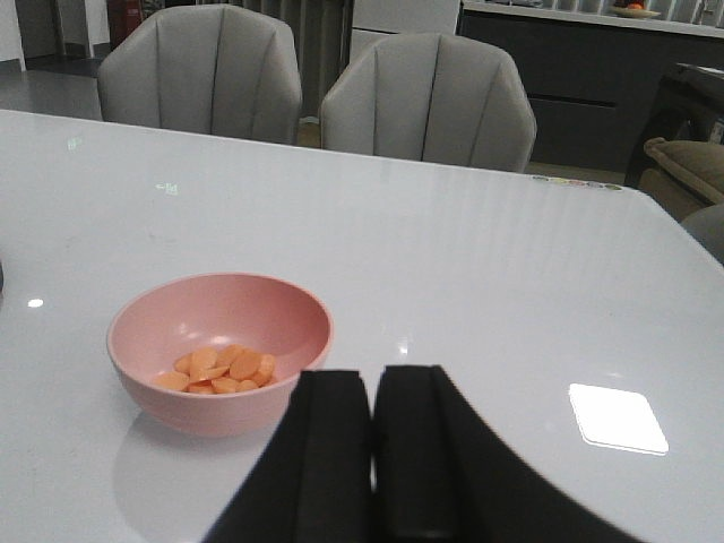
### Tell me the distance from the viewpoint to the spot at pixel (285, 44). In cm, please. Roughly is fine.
about 132 cm

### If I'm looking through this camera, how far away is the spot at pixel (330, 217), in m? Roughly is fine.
about 0.67 m

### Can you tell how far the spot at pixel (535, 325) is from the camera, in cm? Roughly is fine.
about 50 cm

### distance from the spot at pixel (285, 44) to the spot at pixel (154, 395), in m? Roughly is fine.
about 1.18 m

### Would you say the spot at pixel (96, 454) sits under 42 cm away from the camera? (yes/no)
yes

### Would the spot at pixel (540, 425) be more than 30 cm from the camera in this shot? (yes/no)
yes

